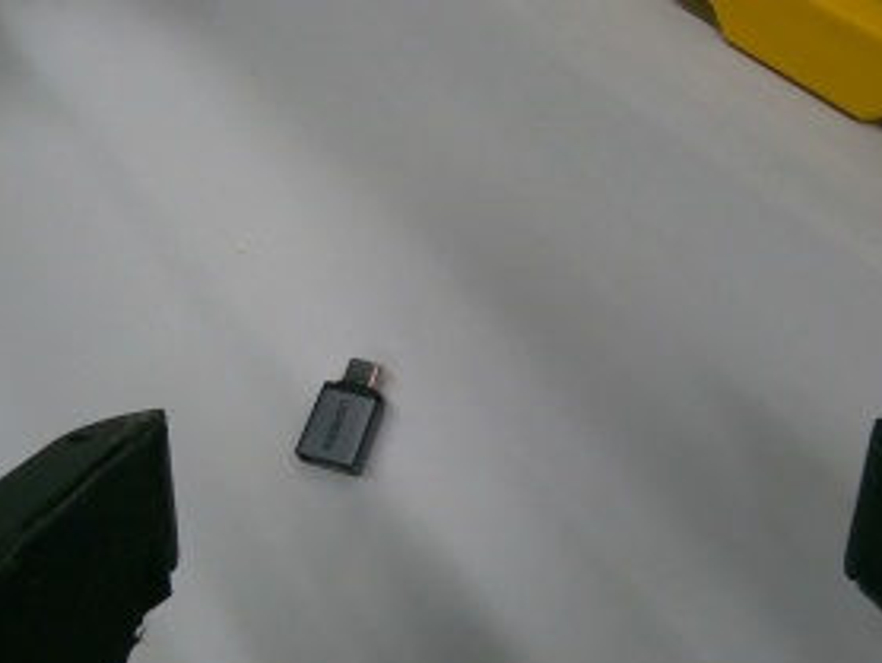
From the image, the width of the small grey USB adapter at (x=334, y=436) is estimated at 1.5 cm.
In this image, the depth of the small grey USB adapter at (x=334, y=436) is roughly 15.2 cm.
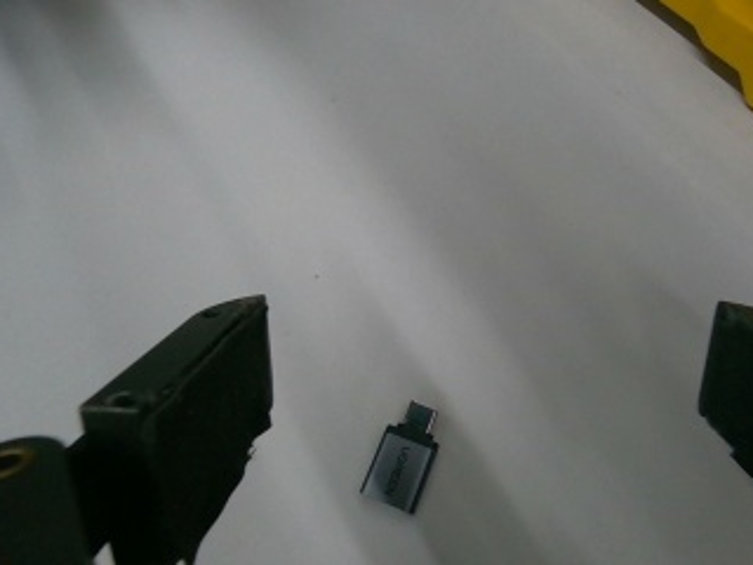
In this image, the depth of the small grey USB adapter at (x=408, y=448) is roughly 13.0 cm.
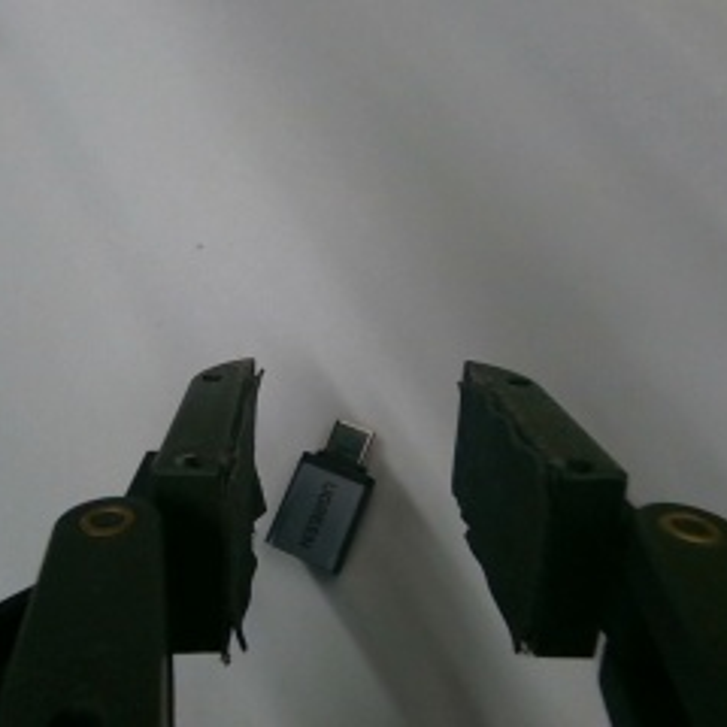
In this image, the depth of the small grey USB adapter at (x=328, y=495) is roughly 11.9 cm.
